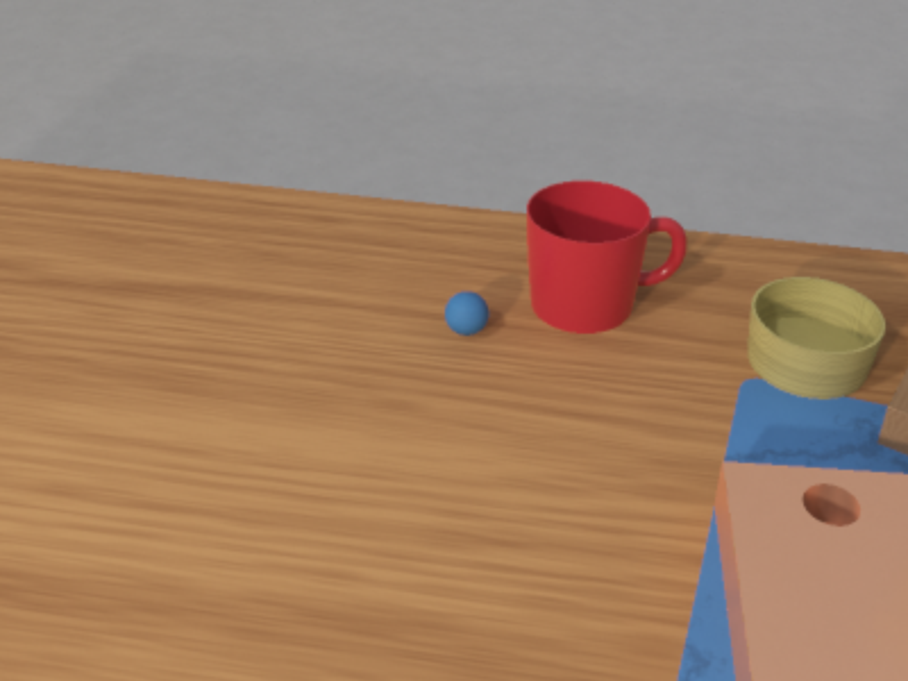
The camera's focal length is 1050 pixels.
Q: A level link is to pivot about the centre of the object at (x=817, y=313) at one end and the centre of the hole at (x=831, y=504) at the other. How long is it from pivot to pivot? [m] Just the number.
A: 0.157
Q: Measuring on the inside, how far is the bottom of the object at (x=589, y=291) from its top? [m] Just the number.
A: 0.067
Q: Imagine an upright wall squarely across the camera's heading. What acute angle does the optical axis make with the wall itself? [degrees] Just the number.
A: 53
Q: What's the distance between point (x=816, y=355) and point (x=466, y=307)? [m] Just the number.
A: 0.214
